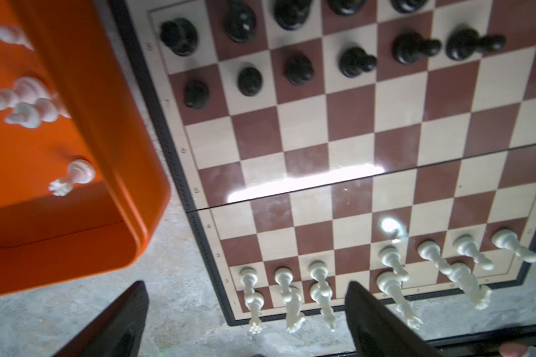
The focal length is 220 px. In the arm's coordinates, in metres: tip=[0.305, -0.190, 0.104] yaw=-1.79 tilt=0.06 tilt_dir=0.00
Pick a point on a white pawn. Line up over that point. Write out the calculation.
White pawn: pixel (466, 245)
Going straight down, the gripper lands at: (244, 190)
Offset right in the image ≈ 0.182 m
Offset up in the image ≈ -0.045 m
Image right, in the arm's axes = (cos(yaw), sin(yaw)) = (cos(-1.79), sin(-1.79)) = (-0.217, -0.976)
Image up, in the arm's axes = (-sin(yaw), cos(yaw)) = (0.976, -0.217)
Move = offset right * image right + offset up * image up = 0.182 * (-0.217, -0.976) + (-0.045) * (0.976, -0.217) = (-0.083, -0.168) m
New position = tip + move = (0.305, -0.190) + (-0.083, -0.168) = (0.222, -0.358) m
Length of the move = sqrt((-0.083)^2 + (-0.168)^2) = 0.187 m
Lined up to begin with (within 0.02 m)? 0.187 >= 0.02, so no
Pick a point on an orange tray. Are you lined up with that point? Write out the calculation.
Orange tray: pixel (16, 238)
Going straight down, the gripper lands at: (244, 190)
Offset right in the image ≈ -0.202 m
Offset up in the image ≈ -0.053 m
Image right, in the arm's axes = (cos(yaw), sin(yaw)) = (cos(-1.79), sin(-1.79)) = (-0.217, -0.976)
Image up, in the arm's axes = (-sin(yaw), cos(yaw)) = (0.976, -0.217)
Move = offset right * image right + offset up * image up = -0.202 * (-0.217, -0.976) + (-0.053) * (0.976, -0.217) = (-0.008, 0.209) m
New position = tip + move = (0.305, -0.190) + (-0.008, 0.209) = (0.297, 0.019) m
Length of the move = sqrt((-0.008)^2 + 0.209^2) = 0.209 m
Lined up (within 0.02 m)? 0.209 >= 0.02, so no
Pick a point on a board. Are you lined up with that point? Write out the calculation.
Board: pixel (432, 144)
Going straight down, the gripper lands at: (244, 190)
Offset right in the image ≈ 0.130 m
Offset up in the image ≈ 0.034 m
Image right, in the arm's axes = (cos(yaw), sin(yaw)) = (cos(-1.79), sin(-1.79)) = (-0.217, -0.976)
Image up, in the arm's axes = (-sin(yaw), cos(yaw)) = (0.976, -0.217)
Move = offset right * image right + offset up * image up = 0.130 * (-0.217, -0.976) + 0.034 * (0.976, -0.217) = (0.005, -0.134) m
New position = tip + move = (0.305, -0.190) + (0.005, -0.134) = (0.310, -0.324) m
Length of the move = sqrt(0.005^2 + (-0.134)^2) = 0.134 m
Lined up (within 0.02 m)? 0.134 >= 0.02, so no
